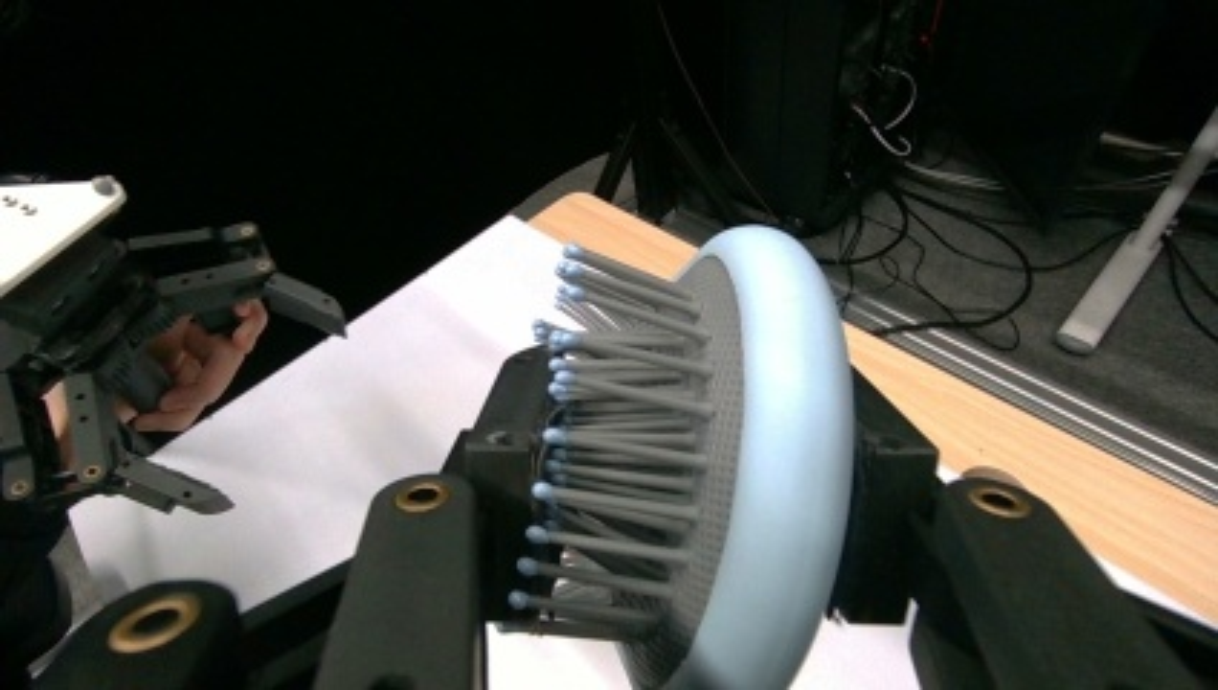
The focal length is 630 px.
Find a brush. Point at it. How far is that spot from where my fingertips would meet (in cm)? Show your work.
Where the fingertips would meet: pixel (657, 381), depth: about 11.2 cm
Brush: pixel (687, 530), depth: about 7.5 cm
Forward = object depth - fingertip depth = 7.5 - 11.2 = -3.7 cm
Right of the fingertips: about 0.1 cm
Down from the fingertips: about 1.6 cm
Total distance = sqrt(forward^2 + right^2 + down^2) = sqrt((-3.7)^2 + 0.1^2 + 1.6^2) = 4.0 cm
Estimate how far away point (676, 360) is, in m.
0.083
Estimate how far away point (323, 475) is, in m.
0.526
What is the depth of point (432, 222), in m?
1.425
